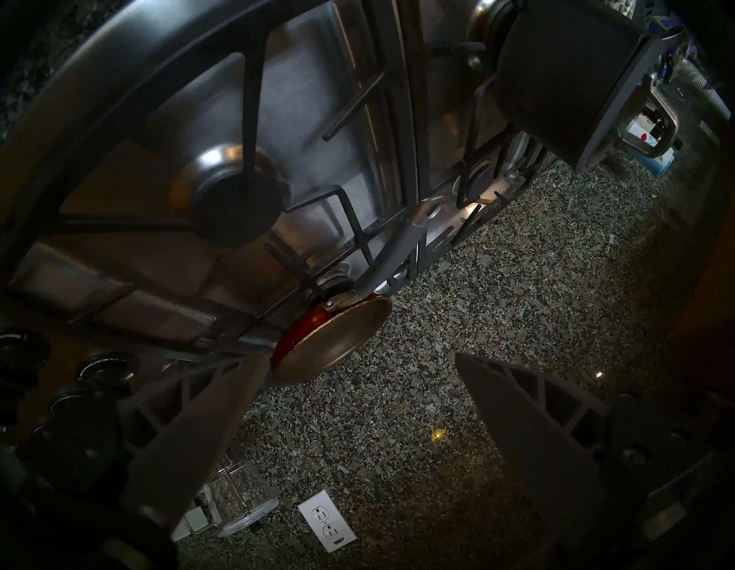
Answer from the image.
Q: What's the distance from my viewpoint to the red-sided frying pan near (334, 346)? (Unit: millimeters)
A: around 460 mm
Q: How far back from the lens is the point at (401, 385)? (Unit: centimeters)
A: around 53.6 cm
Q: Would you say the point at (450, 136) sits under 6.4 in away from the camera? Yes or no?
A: no
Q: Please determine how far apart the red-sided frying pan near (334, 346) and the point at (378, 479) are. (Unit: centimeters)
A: around 27.5 cm
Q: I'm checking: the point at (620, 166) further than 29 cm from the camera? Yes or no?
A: yes
